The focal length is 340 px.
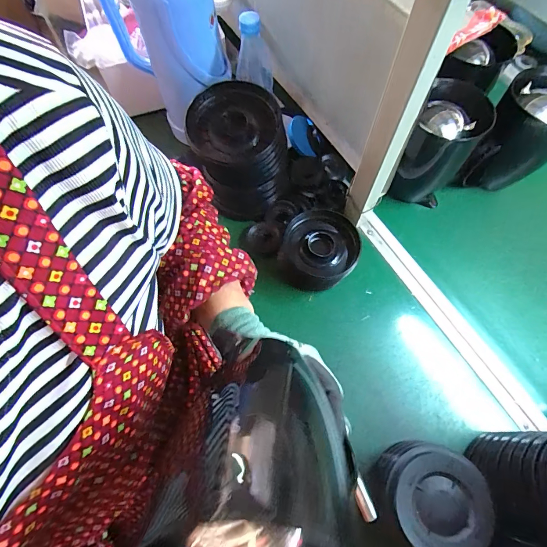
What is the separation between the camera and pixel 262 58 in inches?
26.99

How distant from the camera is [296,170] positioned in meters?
0.667

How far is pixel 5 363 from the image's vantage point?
0.205 meters

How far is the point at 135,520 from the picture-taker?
41.0cm

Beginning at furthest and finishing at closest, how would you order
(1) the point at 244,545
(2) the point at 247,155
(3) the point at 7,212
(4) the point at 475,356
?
(4) the point at 475,356 → (2) the point at 247,155 → (1) the point at 244,545 → (3) the point at 7,212

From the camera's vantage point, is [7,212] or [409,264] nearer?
[7,212]

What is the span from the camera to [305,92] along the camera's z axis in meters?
0.684

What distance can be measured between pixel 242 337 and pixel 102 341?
0.132 m

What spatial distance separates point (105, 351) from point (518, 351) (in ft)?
2.012

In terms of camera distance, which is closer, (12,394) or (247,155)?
(12,394)

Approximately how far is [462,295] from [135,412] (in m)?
0.553

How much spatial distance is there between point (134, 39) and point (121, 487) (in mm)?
694

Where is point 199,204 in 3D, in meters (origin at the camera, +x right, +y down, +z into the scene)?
(-0.086, -0.080, 0.400)

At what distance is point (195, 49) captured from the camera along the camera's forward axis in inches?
21.45

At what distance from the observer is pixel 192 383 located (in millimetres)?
424

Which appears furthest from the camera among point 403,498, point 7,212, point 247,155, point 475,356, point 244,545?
point 475,356

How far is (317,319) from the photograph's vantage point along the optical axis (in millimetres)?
582

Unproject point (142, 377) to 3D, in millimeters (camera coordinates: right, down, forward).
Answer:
(-110, 87, 288)

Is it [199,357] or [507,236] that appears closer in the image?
[199,357]

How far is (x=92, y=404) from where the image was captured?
9.71 inches

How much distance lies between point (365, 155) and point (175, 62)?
35.5 cm

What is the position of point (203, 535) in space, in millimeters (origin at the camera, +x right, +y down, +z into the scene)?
(-43, 162, 211)

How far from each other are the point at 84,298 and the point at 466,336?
575 millimetres
